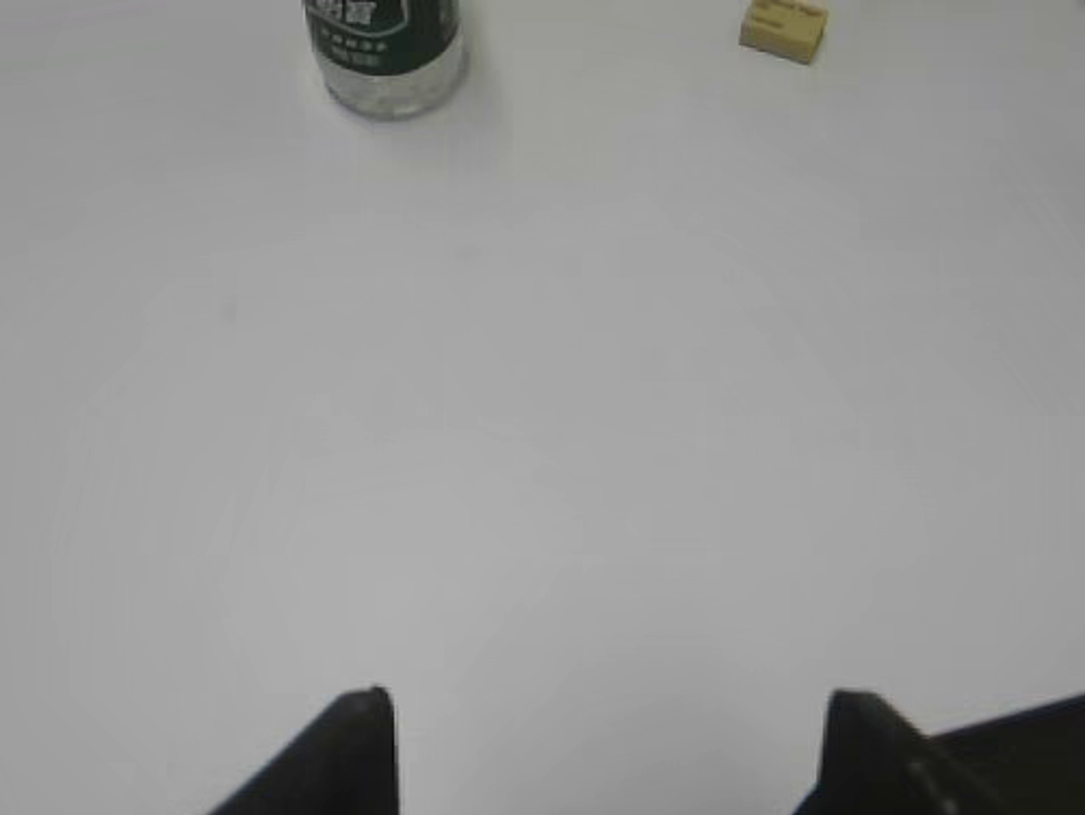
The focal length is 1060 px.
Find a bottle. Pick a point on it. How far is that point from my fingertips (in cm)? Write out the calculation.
Where the fingertips would meet: at (606, 794), depth ≈ 12.0 cm
Bottle: at (393, 55), depth ≈ 39.7 cm
Ahead = object depth − fingertip depth = 39.7 − 12.0 = 27.7 cm
Right of the fingertips ≈ -7.3 cm
Down from the fingertips ≈ -19.3 cm
Straight-line distance = √(ahead² + right² + down²) = √(27.7² + (-7.3)² + (-19.3)²) = 34.5 cm
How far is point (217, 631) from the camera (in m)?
0.33
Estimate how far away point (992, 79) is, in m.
0.44
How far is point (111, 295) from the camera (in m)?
0.39
